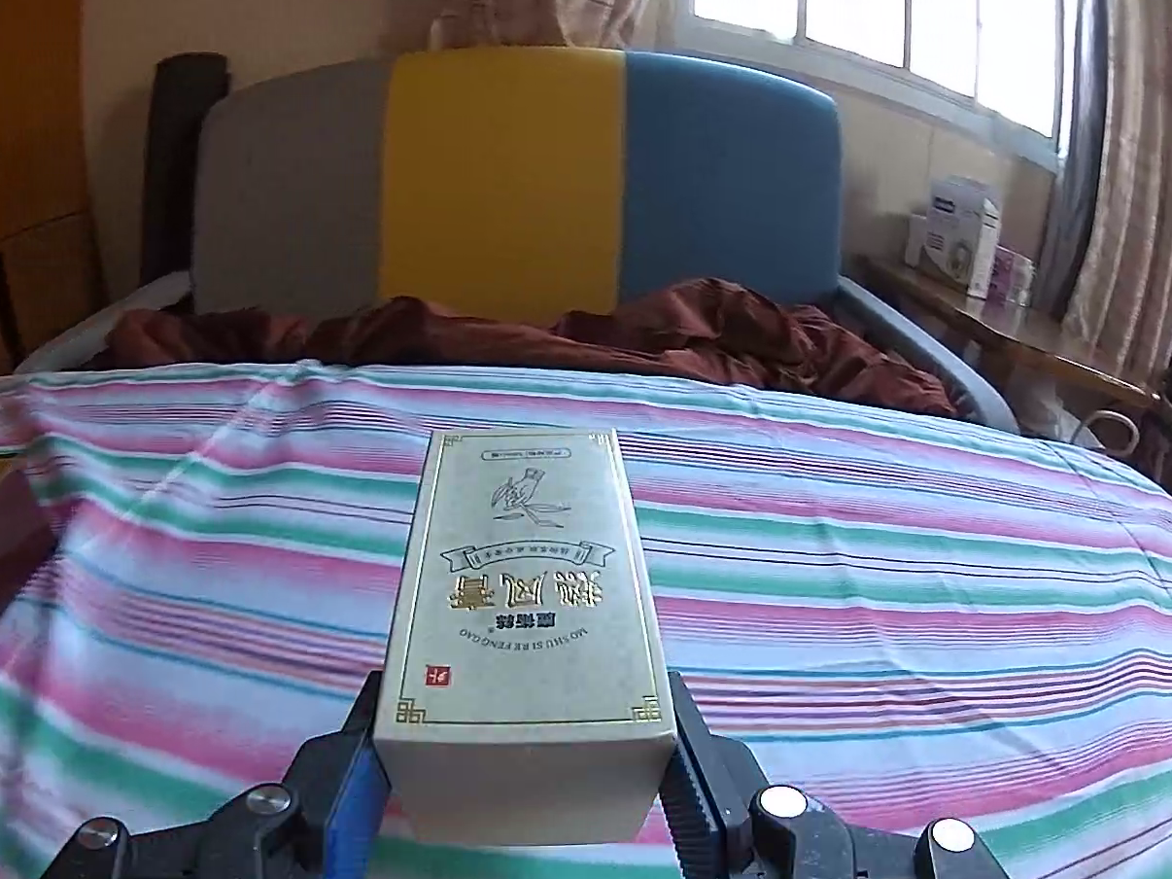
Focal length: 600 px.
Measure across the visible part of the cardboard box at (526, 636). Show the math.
Physical size ≈ 4.9 cm
Edge pixels: (391, 636), (658, 636)
Size in pixels = 658 - 391 = 267 px
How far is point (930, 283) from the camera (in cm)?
87.6
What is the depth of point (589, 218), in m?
0.809
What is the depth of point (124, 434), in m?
0.341
